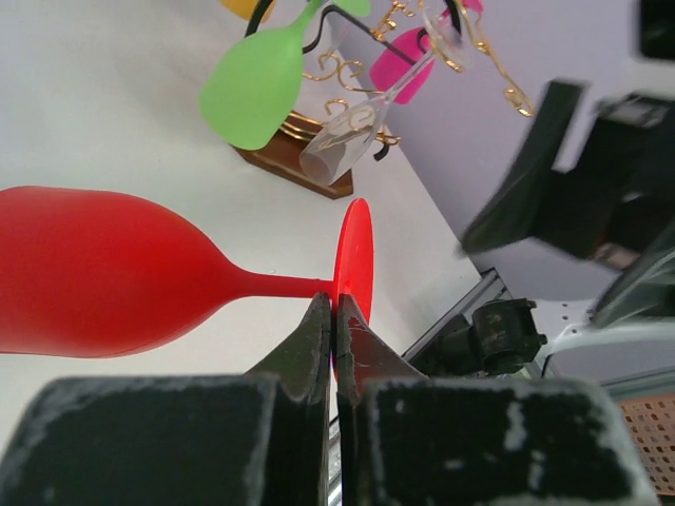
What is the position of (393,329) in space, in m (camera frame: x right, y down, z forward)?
(0.075, 0.106, 0.579)

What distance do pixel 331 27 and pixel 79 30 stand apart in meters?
0.553

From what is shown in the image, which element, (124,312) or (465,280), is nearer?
(124,312)

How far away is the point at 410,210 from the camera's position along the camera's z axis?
753 millimetres

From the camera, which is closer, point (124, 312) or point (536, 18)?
point (124, 312)

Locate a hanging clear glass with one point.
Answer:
[348, 142]

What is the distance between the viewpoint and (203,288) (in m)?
0.166

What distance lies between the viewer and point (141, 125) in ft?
1.509

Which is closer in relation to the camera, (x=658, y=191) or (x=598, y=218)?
(x=658, y=191)

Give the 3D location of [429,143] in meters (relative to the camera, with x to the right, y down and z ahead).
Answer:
(0.185, -0.229, 0.853)

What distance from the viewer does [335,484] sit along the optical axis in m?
0.103

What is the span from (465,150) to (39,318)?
30.79 inches

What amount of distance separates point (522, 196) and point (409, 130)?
2.196 feet

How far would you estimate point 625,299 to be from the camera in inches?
7.04

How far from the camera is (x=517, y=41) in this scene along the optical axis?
708 millimetres

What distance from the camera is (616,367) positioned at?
76.1cm

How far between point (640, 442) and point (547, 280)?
379 mm

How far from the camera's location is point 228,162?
0.520 metres
